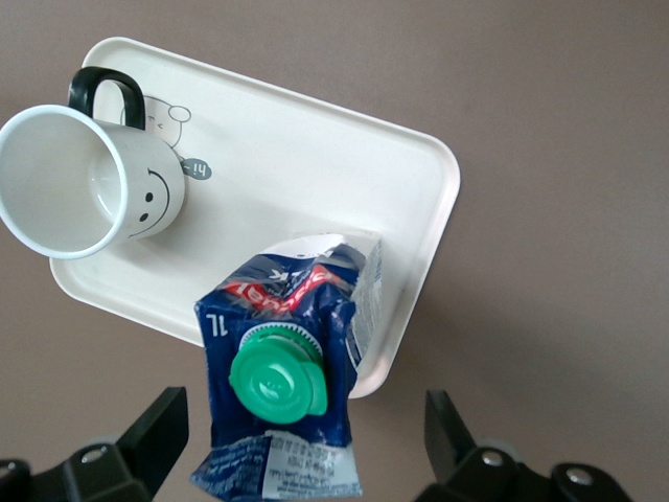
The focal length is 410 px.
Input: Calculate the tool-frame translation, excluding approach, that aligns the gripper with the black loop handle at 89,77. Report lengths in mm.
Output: 149 millimetres to the left, 161 millimetres up
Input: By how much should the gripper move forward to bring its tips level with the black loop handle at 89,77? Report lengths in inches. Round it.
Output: roughly 5 inches
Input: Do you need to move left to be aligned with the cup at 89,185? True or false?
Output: true
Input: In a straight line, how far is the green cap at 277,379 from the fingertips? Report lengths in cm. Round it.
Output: roughly 4 centimetres
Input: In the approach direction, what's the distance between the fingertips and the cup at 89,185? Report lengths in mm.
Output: roughly 171 millimetres
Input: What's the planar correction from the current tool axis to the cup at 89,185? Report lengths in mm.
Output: 186 millimetres to the left, 94 millimetres up
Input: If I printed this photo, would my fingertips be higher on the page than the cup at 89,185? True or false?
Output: false
